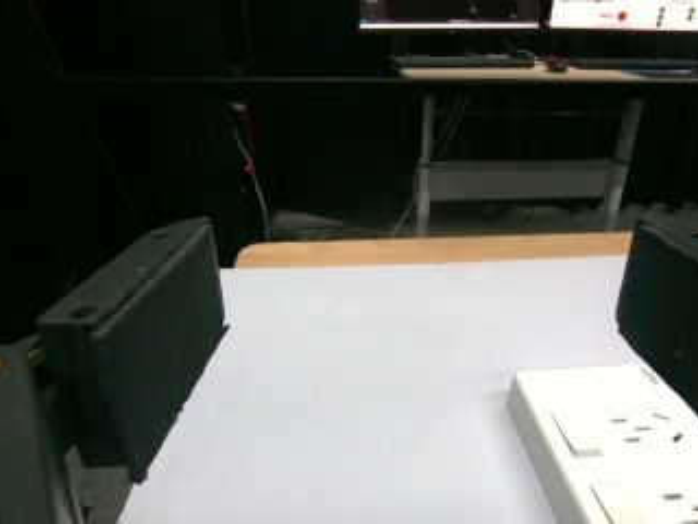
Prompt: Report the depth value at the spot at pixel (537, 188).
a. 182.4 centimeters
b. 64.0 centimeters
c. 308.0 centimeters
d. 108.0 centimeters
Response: a

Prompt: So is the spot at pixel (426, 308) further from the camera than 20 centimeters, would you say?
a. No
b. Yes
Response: b

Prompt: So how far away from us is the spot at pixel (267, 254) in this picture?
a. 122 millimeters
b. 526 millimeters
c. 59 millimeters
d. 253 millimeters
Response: b

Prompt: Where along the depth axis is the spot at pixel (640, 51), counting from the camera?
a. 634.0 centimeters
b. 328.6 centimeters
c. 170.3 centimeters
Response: c

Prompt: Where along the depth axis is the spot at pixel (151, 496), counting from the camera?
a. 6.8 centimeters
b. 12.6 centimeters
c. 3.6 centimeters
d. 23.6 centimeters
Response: d

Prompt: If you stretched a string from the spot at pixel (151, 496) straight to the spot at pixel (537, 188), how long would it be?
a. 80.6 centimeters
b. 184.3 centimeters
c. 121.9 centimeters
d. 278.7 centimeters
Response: b

